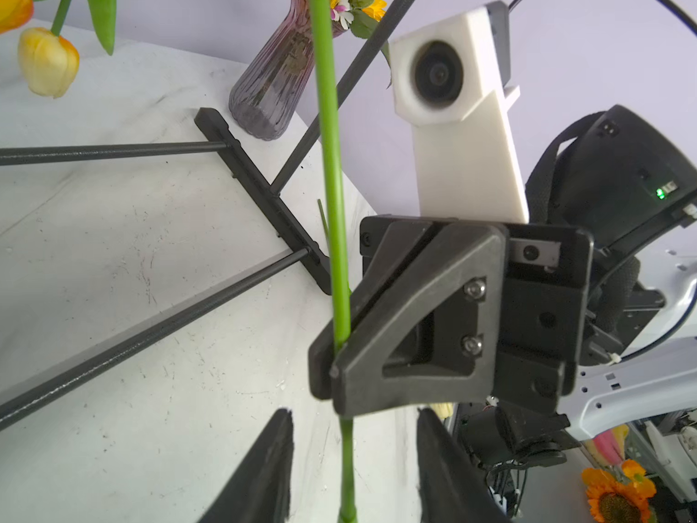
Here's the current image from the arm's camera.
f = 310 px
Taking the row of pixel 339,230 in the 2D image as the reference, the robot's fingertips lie below it.
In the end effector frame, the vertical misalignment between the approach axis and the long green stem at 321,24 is 9.9 centimeters up.
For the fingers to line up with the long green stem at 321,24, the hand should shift 0.8 centimeters left.
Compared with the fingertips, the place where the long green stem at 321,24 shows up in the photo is higher.
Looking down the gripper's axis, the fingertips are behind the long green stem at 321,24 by 2.1 centimeters.
